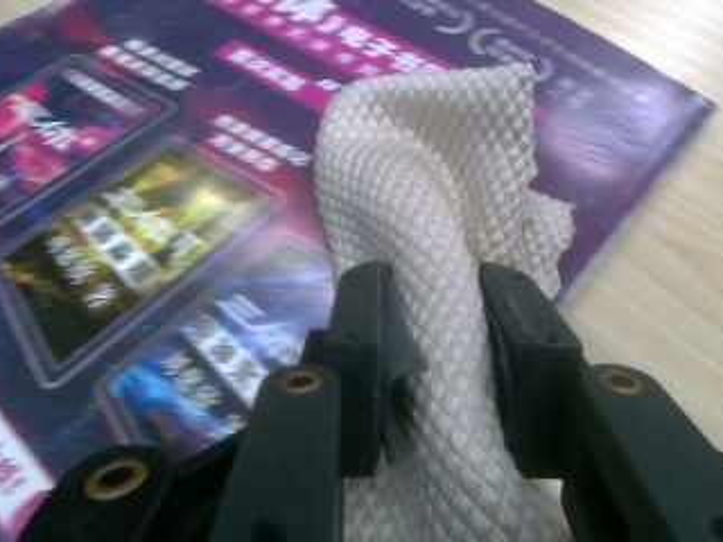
Checking: how far is the cream cloth seen at (439, 170) from my camera right now, in inches? Number only. Answer: 4.0
From this vantage point, how far off is the point at (504, 366), in inches? Number only. Answer: 3.0
What's the z-distance of the point at (491, 217) from the camera, in inches? Number only. Answer: 3.9
The point at (303, 242) is how far from the camera, in inches? Number only. Answer: 5.0
Estimate depth: the point at (430, 247). Use inches. Number only. Answer: 3.4
Give the depth of the point at (453, 475) relative to the camera. Use inches. Number only. Answer: 2.8
